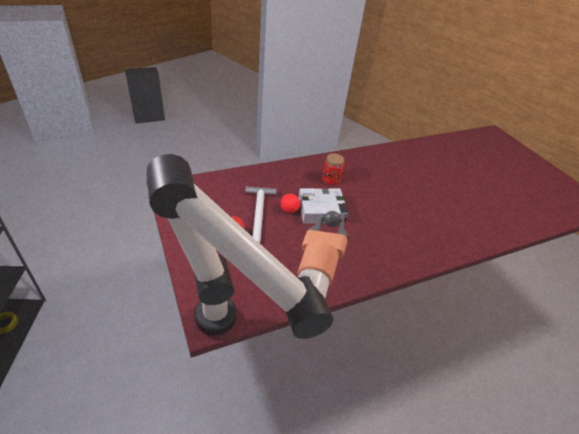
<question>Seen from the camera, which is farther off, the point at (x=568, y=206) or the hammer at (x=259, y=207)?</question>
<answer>point at (x=568, y=206)</answer>
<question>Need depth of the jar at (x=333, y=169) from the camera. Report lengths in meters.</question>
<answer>1.48</answer>
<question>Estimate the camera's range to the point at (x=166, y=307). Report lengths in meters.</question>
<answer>2.13</answer>
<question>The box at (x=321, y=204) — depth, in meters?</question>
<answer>1.37</answer>
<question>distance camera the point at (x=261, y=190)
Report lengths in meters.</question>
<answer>1.43</answer>
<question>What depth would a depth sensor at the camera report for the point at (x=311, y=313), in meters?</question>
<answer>0.72</answer>
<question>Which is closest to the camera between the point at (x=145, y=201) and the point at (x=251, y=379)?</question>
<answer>point at (x=251, y=379)</answer>
